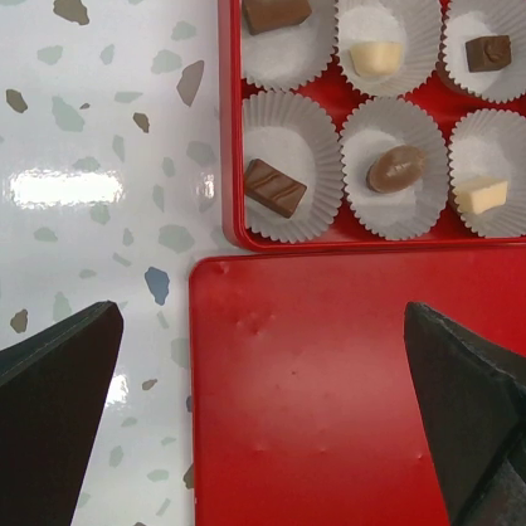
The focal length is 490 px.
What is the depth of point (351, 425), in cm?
30.1
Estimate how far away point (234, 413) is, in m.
0.28
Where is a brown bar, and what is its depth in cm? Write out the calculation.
Position in the image: (269, 188)
Edge pixels: (262, 204), (281, 172)
Apparent size = √((281 - 262)² + (204 - 172)²) = 37 px
Physical size ≈ 2.0 cm
Depth = focal length · physical size / apparent size = 490 · 2.0 / 37 = 26.5 cm
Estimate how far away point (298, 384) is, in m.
0.29
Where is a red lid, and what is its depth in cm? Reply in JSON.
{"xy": [308, 439], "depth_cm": 29.5}
